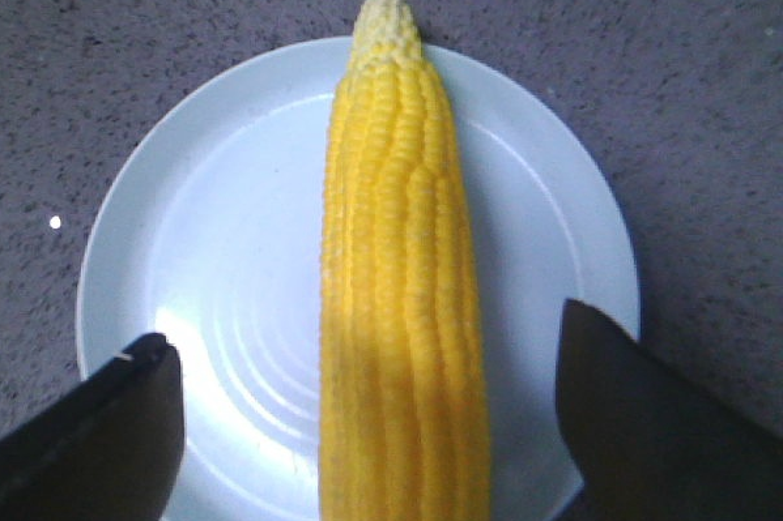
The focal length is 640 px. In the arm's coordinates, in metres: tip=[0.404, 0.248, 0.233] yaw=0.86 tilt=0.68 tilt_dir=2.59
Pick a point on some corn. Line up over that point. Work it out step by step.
Corn: pixel (404, 461)
Going straight down, the gripper lands at: (408, 386)
Error right in the picture ~ -0.001 m
Error up in the picture ~ -0.020 m
Picture right, in the arm's axes = (cos(yaw), sin(yaw)) = (cos(0.86), sin(0.86)) = (0.652, 0.758)
Picture up, in the arm's axes = (-sin(yaw), cos(yaw)) = (-0.758, 0.652)
Move = error right * picture right + error up * picture up = -0.001 * (0.652, 0.758) + (-0.020) * (-0.758, 0.652) = (0.015, -0.014) m
Goal = tip + move = (0.404, 0.248) + (0.015, -0.014) = (0.419, 0.234) m
Length of the move = sqrt(0.015**2 + (-0.014)**2) = 0.021 m
Already lined up (within 0.02 m)? 0.021 >= 0.02, so no
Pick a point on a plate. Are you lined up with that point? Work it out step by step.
Plate: pixel (205, 236)
Going straight down, the gripper lands at: (408, 386)
Error right in the picture ~ -0.076 m
Error up in the picture ~ 0.056 m
Picture right, in the arm's axes = (cos(yaw), sin(yaw)) = (cos(0.86), sin(0.86)) = (0.652, 0.758)
Picture up, in the arm's axes = (-sin(yaw), cos(yaw)) = (-0.758, 0.652)
Move = error right * picture right + error up * picture up = -0.076 * (0.652, 0.758) + 0.056 * (-0.758, 0.652) = (-0.092, -0.021) m
Goal = tip + move = (0.404, 0.248) + (-0.092, -0.021) = (0.312, 0.227) m
Length of the move = sqrt((-0.092)**2 + (-0.021)**2) = 0.094 m
Lined up (within 0.02 m)? 0.094 >= 0.02, so no
